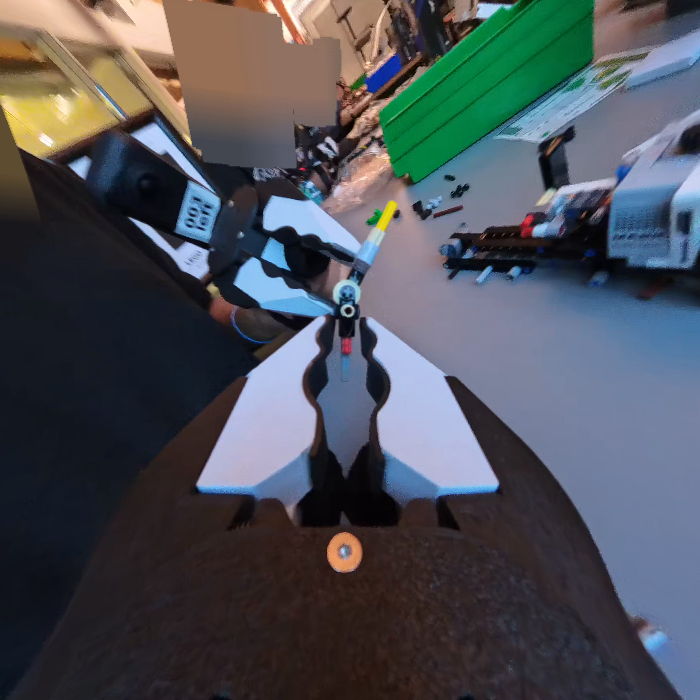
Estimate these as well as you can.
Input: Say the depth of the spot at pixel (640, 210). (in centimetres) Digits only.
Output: 13.7
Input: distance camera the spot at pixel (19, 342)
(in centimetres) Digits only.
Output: 18.4
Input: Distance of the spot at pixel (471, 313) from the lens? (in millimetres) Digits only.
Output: 237
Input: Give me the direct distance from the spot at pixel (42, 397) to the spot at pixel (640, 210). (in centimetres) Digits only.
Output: 34.5
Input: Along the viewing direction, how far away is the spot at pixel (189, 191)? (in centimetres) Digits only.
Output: 21.3
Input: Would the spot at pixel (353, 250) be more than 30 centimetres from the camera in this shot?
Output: no
